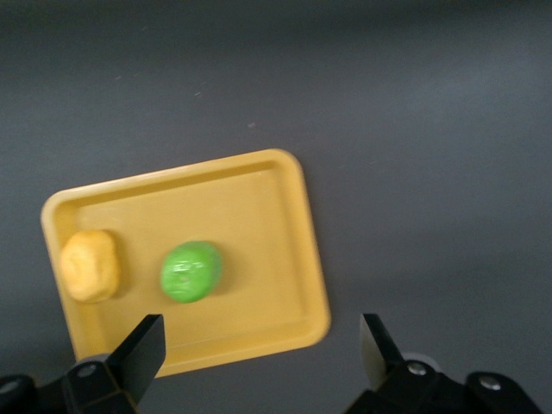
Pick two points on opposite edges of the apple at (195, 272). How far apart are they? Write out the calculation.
True size ≈ 6.9 cm
Edges: (160, 272), (221, 272)
Size in the image = 221 − 160 = 61 px
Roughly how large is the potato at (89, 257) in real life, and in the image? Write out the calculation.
True size ≈ 8.7 cm
Edges: (89, 230), (89, 303)
Size in the image = 303 − 230 = 73 px
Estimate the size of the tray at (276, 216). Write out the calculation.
True size ≈ 33.6 cm
Edges: (59, 294), (316, 242)
Size in the image = √((316 − 59)² + (294 − 242)²) = 262 px
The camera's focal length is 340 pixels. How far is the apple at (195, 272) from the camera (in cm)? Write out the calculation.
Distance from the camera = focal length × true size / size in the image = 340 × 6.9 / 61 = 38.5 cm
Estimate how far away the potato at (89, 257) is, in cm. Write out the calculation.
Distance from the camera = focal length × true size / size in the image = 340 × 8.7 / 73 = 40.5 cm
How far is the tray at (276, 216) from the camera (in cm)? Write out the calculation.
Distance from the camera = focal length × true size / size in the image = 340 × 33.6 / 262 = 43.6 cm
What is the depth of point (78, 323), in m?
0.42
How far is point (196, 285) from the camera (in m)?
0.37
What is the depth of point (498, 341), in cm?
48.4
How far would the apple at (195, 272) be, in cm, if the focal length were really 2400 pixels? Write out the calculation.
Distance from the camera = focal length × true size / size in the image = 2400 × 6.9 / 61 = 271.5 cm
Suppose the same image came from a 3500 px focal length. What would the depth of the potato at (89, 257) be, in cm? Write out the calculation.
Distance from the camera = focal length × true size / size in the image = 3500 × 8.7 / 73 = 417.1 cm
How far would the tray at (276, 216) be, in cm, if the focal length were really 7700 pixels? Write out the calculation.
Distance from the camera = focal length × true size / size in the image = 7700 × 33.6 / 262 = 987.5 cm
